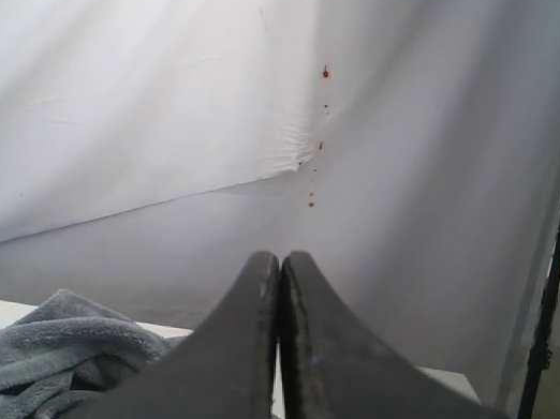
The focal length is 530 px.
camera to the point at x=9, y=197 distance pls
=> ~990 mm.
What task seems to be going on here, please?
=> It is not certain, but the gripper may be about to handle the soft cloth lying on the white surface.
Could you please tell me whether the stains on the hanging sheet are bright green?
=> No, the stains on the hanging sheet are reddish-brown rather than green.
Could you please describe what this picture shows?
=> The picture shows dark gripper fingers in front of a white surface with a crumpled grey fuzzy cloth at the left, and pale sheeting with a few reddish-brown spots hanging behind.
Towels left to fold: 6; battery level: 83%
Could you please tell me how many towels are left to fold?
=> There are 6 towels left to fold.
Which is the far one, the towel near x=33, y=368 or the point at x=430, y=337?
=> The point at x=430, y=337.
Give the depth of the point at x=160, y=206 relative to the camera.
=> ~1007 mm.
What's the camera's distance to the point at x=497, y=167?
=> ~994 mm.
